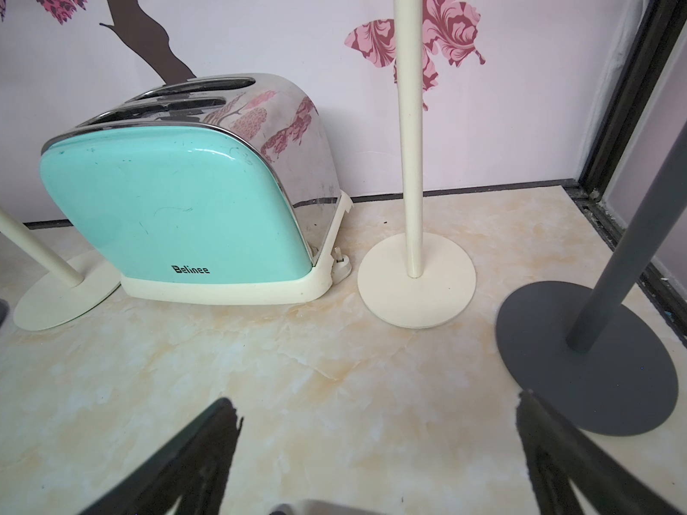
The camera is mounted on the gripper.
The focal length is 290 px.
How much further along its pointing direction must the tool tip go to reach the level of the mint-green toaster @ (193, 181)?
17.4 cm

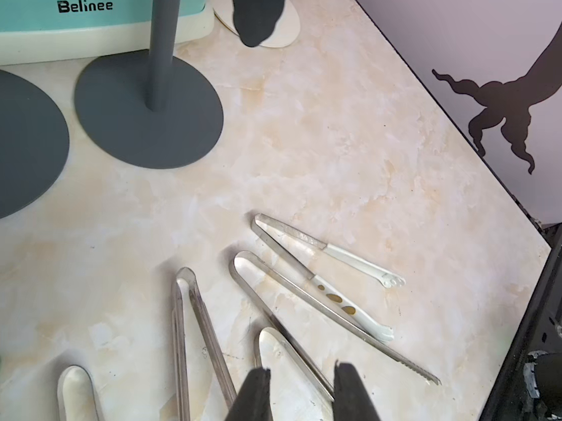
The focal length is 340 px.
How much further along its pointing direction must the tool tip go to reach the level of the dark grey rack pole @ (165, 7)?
21.9 cm

